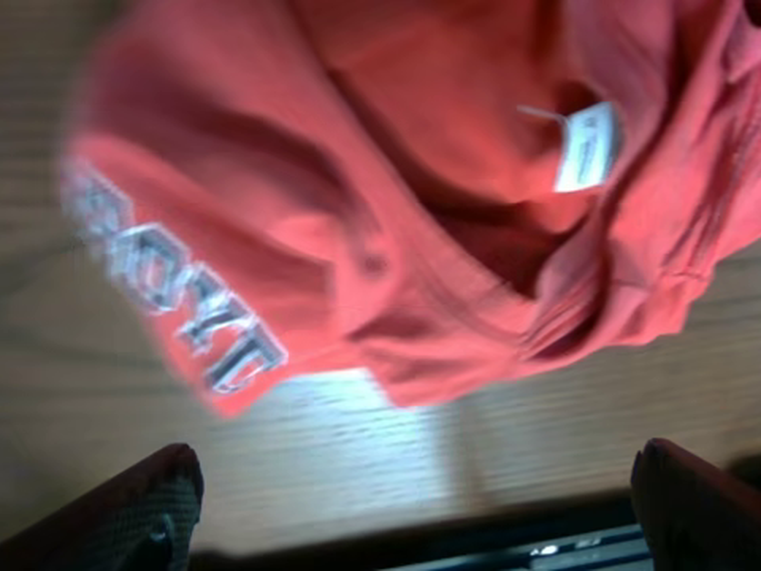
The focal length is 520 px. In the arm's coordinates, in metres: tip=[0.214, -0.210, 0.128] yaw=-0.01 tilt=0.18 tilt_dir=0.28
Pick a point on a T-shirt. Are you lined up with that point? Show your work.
T-shirt: pixel (328, 148)
Spot straight below the gripper: (377, 307)
Gap right in the image: about -0.011 m
Gap up in the image: about 0.046 m
Image right, in the arm's axes = (cos(yaw), sin(yaw)) = (cos(-0.01), sin(-0.01)) = (1.000, -0.010)
Image up, in the arm's axes = (-sin(yaw), cos(yaw)) = (0.010, 1.000)
Move = gap right * image right + gap up * image up = -0.011 * (1.000, -0.010) + 0.046 * (0.010, 1.000) = (-0.011, 0.046) m
New position = tip + move = (0.214, -0.210) + (-0.011, 0.046) = (0.203, -0.164) m
Length of the move = sqrt((-0.011)^2 + 0.046^2) = 0.047 m
Lined up (within 0.02 m)? 0.047 >= 0.02, so no
